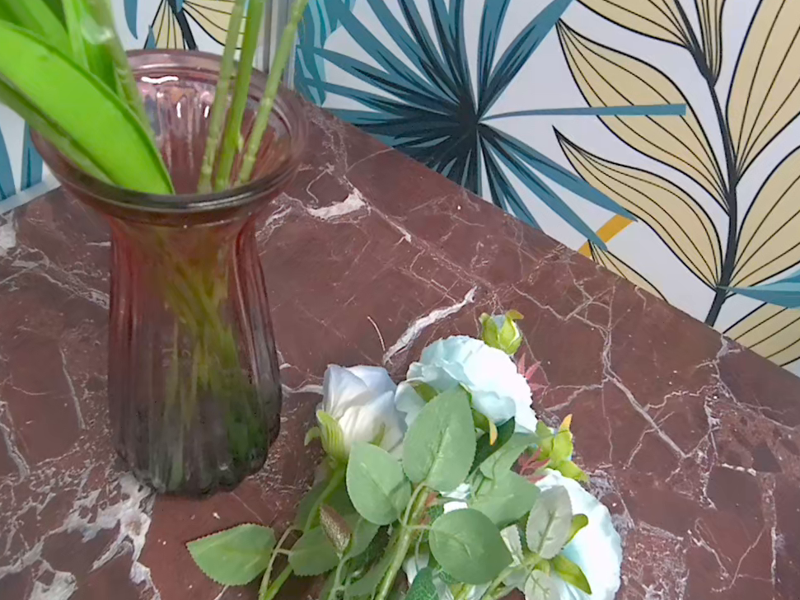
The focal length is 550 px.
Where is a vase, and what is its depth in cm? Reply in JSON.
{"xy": [194, 357], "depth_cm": 26.1}
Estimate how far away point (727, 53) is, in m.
0.450
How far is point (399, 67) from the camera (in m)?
0.624
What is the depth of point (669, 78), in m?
0.483
